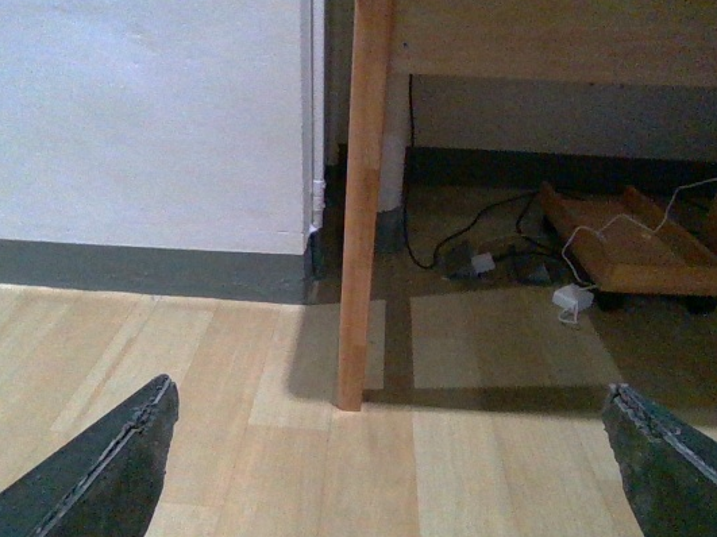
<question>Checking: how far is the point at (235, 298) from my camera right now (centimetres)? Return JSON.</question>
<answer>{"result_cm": 109.5}</answer>
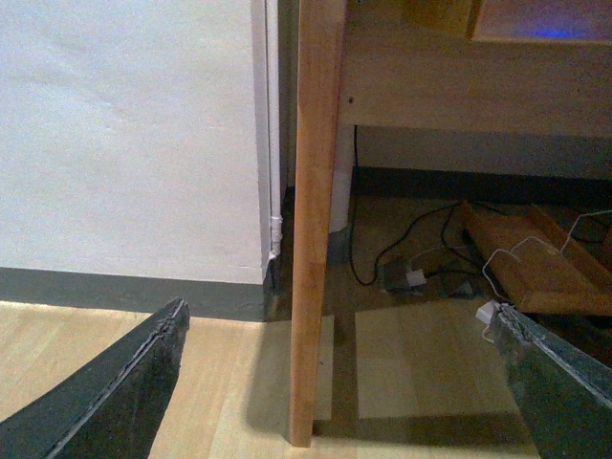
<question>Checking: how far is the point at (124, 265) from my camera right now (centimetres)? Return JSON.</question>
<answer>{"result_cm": 84.5}</answer>
